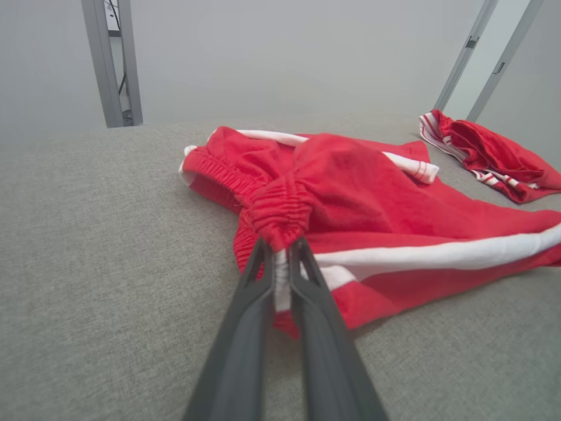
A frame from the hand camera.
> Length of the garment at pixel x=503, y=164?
20.0 cm
